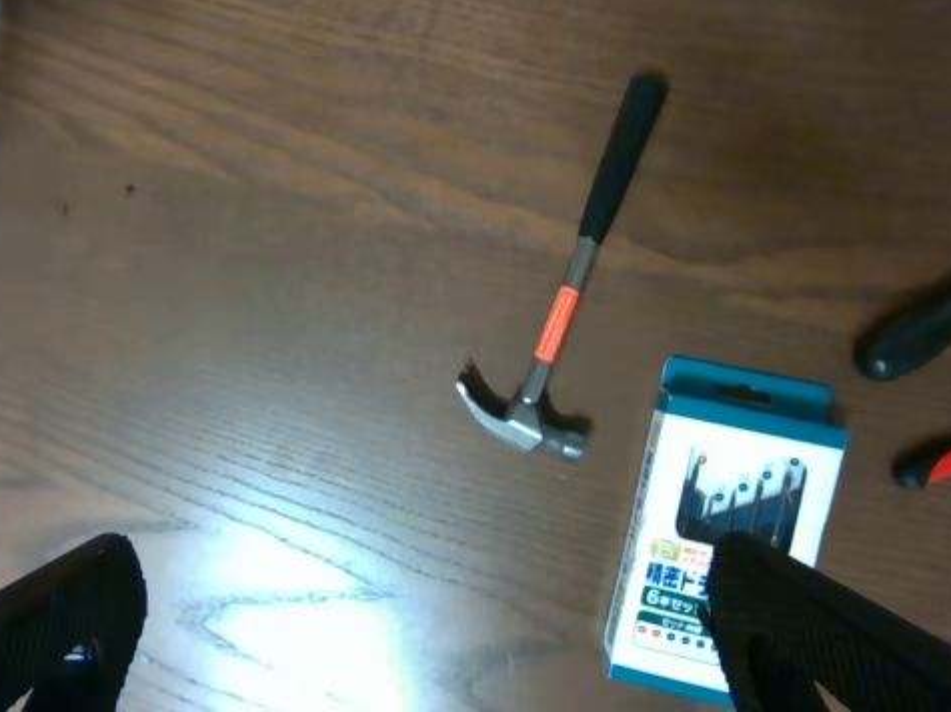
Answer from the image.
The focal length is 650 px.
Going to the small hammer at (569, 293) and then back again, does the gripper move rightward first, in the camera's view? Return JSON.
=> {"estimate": "yes"}
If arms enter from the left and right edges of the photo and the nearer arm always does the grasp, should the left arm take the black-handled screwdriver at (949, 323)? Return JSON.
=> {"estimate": "no"}
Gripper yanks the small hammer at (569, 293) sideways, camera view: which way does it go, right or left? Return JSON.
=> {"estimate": "left"}
